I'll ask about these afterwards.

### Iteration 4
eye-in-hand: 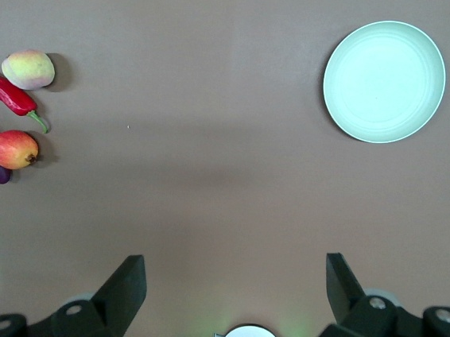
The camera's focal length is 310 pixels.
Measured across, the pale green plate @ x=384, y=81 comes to 230 mm.

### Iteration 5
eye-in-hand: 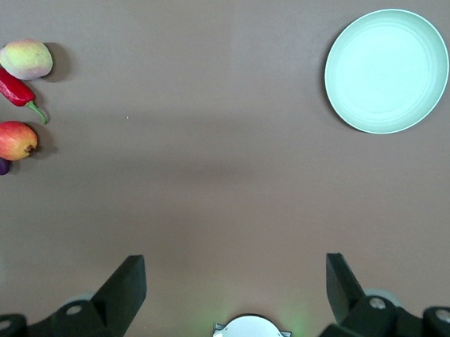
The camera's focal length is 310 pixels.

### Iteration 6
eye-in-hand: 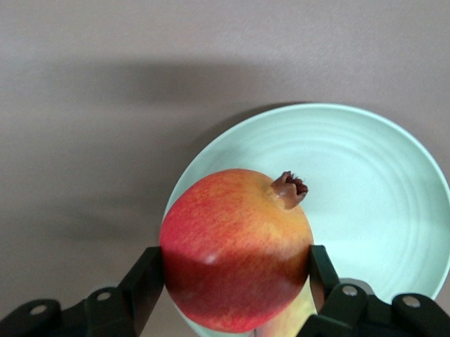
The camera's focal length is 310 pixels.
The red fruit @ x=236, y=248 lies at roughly 129 mm from the camera.
